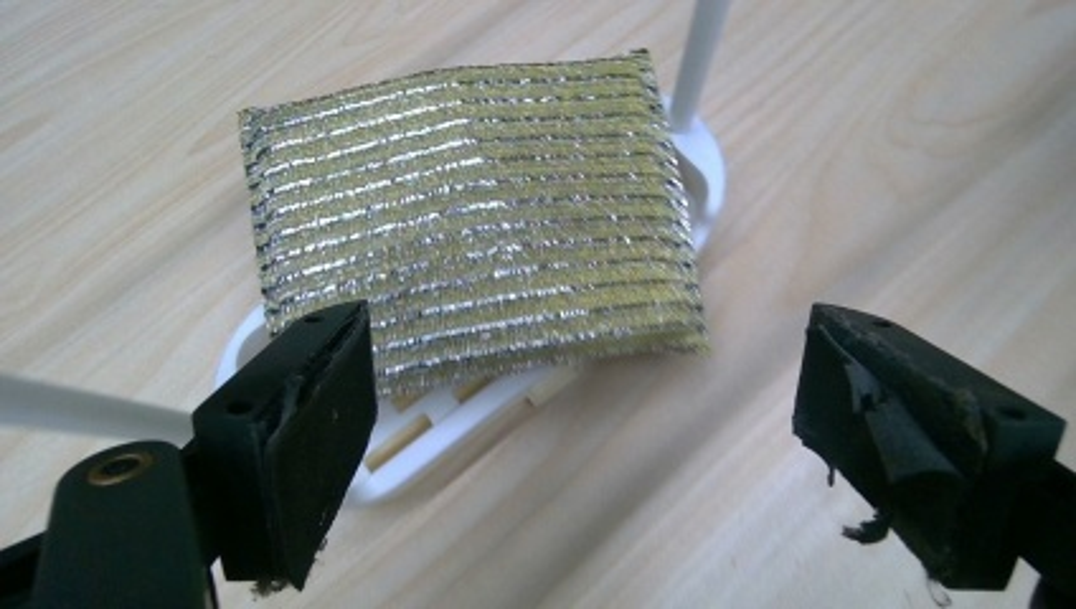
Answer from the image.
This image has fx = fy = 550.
how wide the gold-and-silver scouring sponge is? Use a full sentence.
The real-world width of the gold-and-silver scouring sponge is close to 11.7 centimeters.
Give the depth of the gold-and-silver scouring sponge relative to the camera. Use a full sentence.
The gold-and-silver scouring sponge lies at roughly 14.6 centimeters from the camera.
Estimate the distance between the camera and the white sponge rack. Use a full sentence.
The white sponge rack appears at a camera distance of 15.5 centimeters.
